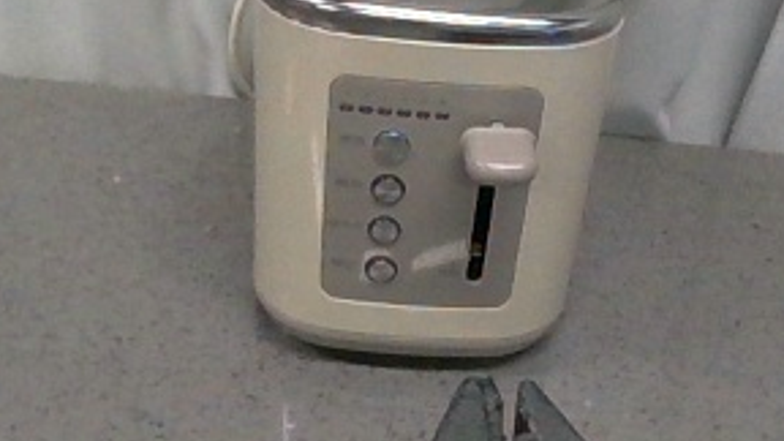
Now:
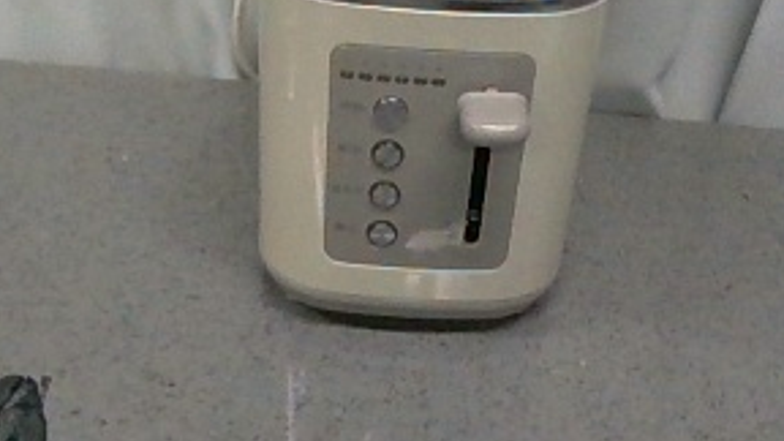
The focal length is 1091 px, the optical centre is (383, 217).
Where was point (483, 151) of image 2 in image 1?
[487, 189]
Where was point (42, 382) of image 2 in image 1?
[25, 421]
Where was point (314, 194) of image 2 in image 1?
[311, 228]
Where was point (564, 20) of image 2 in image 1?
[574, 53]
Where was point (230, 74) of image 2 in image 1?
[226, 92]
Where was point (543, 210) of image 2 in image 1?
[548, 247]
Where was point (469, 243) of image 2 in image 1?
[471, 281]
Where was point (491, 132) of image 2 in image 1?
[496, 170]
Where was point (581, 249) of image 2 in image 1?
[586, 280]
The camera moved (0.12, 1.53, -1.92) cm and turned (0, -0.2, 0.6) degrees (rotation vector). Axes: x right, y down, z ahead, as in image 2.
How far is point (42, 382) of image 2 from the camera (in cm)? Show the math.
Match in image 1: (25, 421)
Lens distortion: small
With the camera's turn undone = (25, 421) rotated by (0, 0.2, -0.6) degrees = (31, 424)
Disparity in y = 424 − 382 = 42 px
Pixels from centre = 424 − 217 = 207 px
Depth = (focal length × move down − pixels from centre × move ahead) / disparity = (1091 × 1.53 − 207 × (-1.92)) / 42 = (1669.23 − (-397.44)) / 42 = 2066.67 / 42 = 49.2 cm
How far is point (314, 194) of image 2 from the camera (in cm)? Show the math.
Match in image 1: (311, 228)
Lens distortion: small
With the camera's turn undone = (311, 228) rotated by (0, 0.2, -0.6) degrees = (315, 229)
Disparity in y = 229 − 194 = 35 px
Pixels from centre = 229 − 217 = 12 px
Depth = (focal length × move down − pixels from centre × move ahead) / disparity = (1091 × 1.53 − 12 × (-1.92)) / 35 = (1669.23 − (-23.04)) / 35 = 1692.27 / 35 = 48.4 cm
